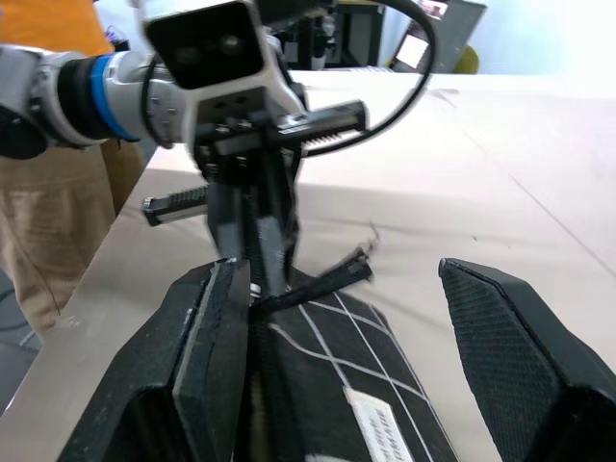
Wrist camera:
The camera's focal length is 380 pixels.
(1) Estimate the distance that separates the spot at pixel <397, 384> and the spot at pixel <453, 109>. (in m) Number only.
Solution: 0.502
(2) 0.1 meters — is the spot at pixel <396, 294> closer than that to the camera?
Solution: no
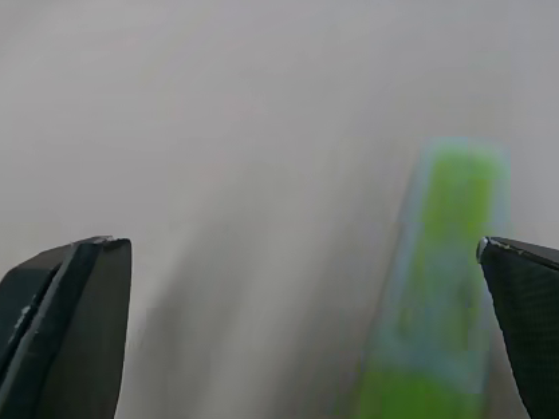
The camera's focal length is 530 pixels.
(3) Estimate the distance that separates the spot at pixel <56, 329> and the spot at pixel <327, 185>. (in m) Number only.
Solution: 0.106
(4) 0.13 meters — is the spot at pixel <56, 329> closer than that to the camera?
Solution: yes
